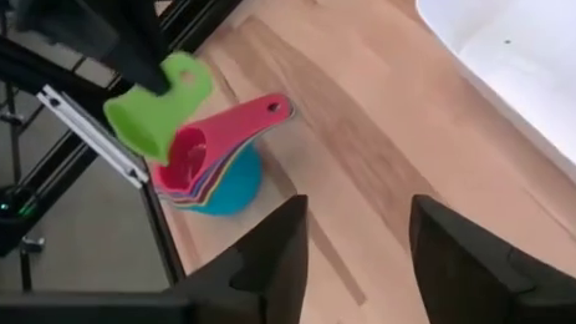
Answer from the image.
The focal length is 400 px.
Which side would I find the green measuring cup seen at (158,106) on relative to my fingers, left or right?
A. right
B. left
B.

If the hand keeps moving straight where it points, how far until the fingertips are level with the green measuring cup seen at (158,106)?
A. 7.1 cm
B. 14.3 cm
B.

